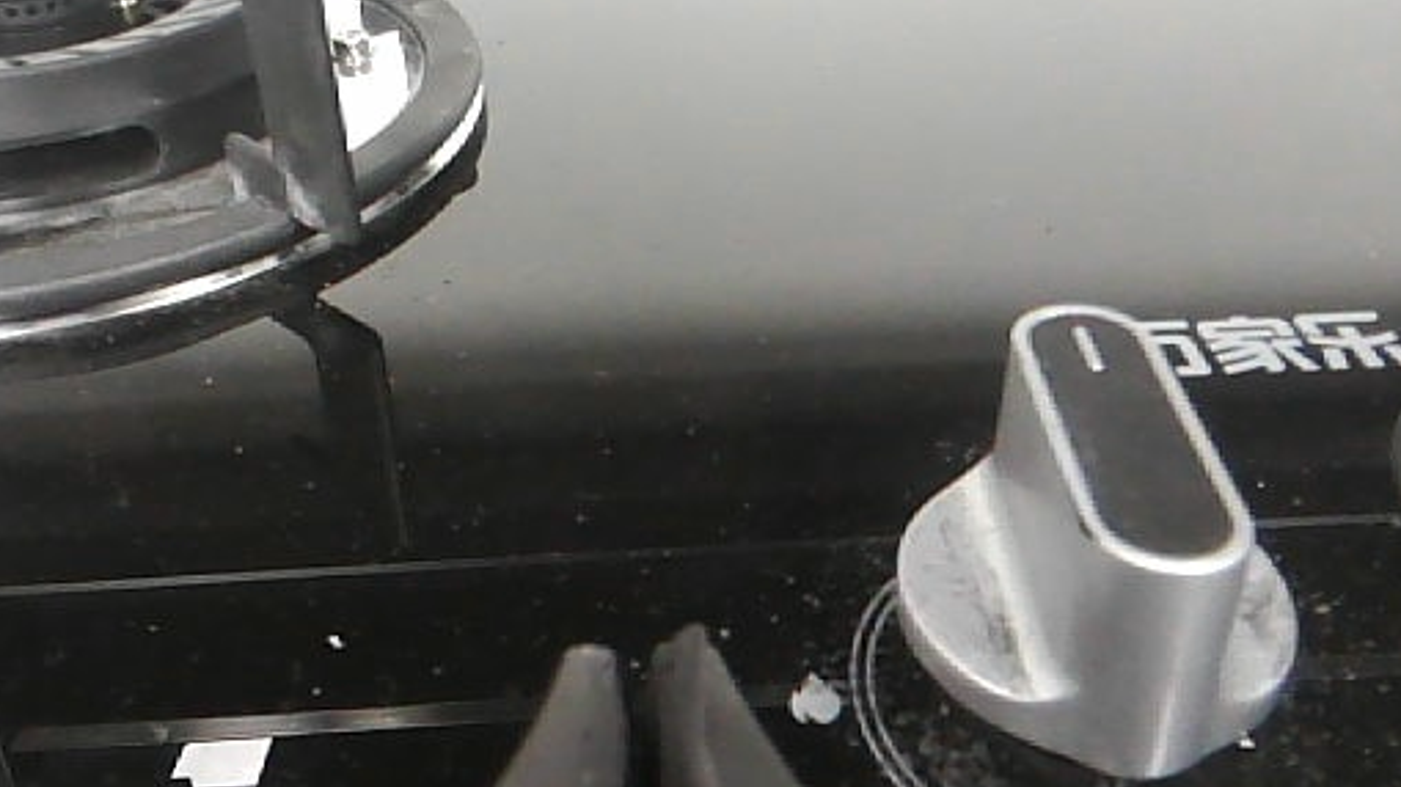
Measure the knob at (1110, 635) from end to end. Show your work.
Actual size ≈ 4.1 cm
Edges: (996, 425), (1183, 769)
Size in pixels = sqrt((1183 - 996)^2 + (769 - 425)^2) = 392 px
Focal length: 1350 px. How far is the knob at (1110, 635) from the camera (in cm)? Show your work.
Distance = focal length * actual size / size in pixels = 1350 * 4.1 / 392 = 14.1 cm
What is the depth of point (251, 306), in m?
0.252
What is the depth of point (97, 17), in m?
0.295
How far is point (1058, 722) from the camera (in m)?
0.143
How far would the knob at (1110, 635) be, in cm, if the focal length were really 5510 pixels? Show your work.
Distance = focal length * actual size / size in pixels = 5510 * 4.1 / 392 = 57.6 cm
